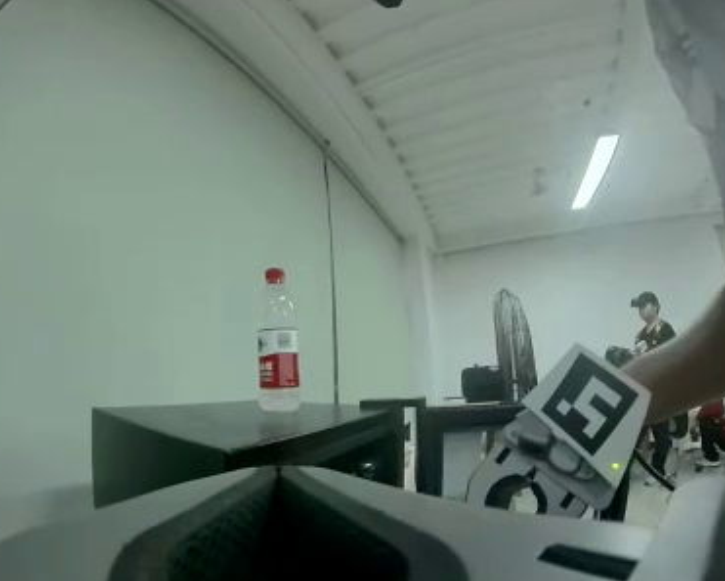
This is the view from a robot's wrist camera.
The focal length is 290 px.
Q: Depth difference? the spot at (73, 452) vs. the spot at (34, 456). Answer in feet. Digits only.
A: 0.3
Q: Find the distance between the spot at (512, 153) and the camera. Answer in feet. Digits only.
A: 8.5
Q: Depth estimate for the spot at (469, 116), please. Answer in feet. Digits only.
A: 7.1
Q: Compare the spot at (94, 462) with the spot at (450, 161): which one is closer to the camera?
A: spot at (94, 462)
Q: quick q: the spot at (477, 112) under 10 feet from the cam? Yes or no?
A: yes
